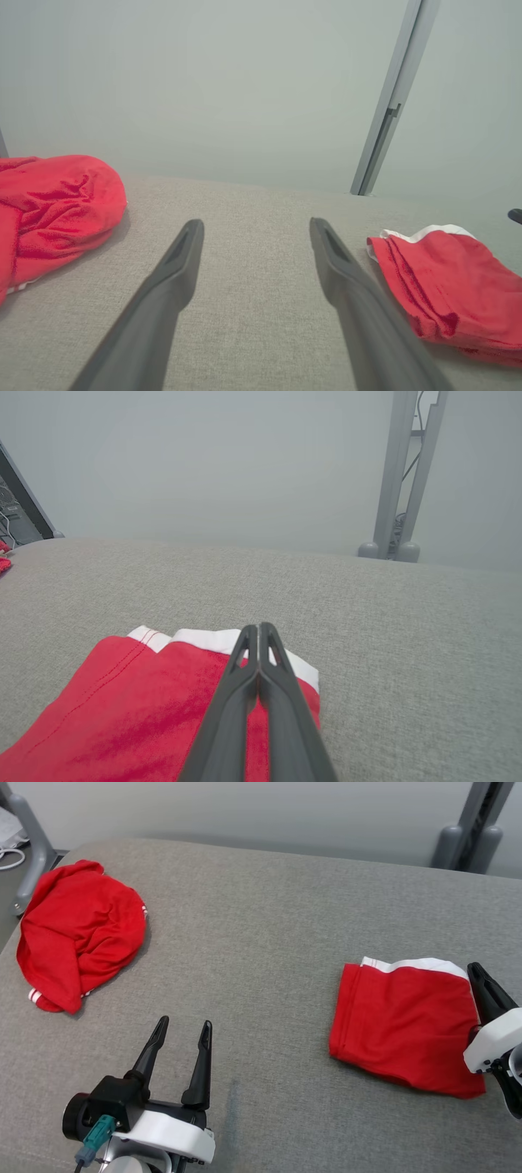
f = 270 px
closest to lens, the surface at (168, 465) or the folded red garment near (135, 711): the folded red garment near (135, 711)
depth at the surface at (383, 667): 17.1 centimeters
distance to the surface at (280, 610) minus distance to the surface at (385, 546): -33.9 centimeters
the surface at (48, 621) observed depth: 25.4 centimeters
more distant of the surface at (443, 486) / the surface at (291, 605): the surface at (443, 486)
